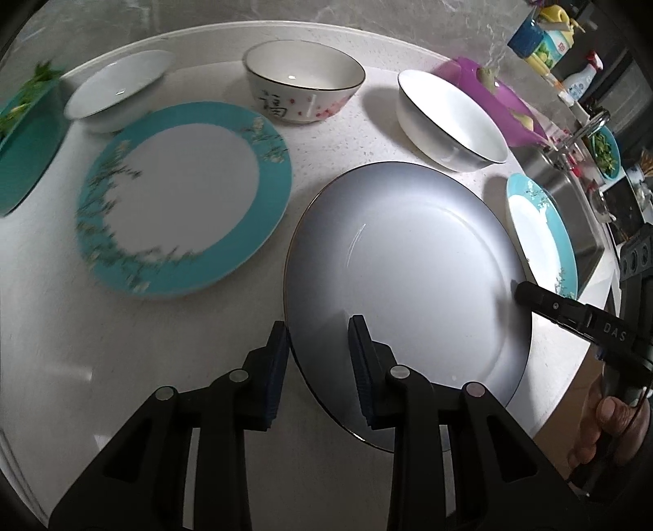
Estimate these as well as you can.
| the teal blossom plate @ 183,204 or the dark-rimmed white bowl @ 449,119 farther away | The dark-rimmed white bowl |
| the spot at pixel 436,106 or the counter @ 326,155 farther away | The spot at pixel 436,106 |
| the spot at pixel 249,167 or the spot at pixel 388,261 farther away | The spot at pixel 249,167 |
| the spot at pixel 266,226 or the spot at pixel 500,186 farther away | The spot at pixel 500,186 |
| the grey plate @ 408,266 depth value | 14 centimetres |
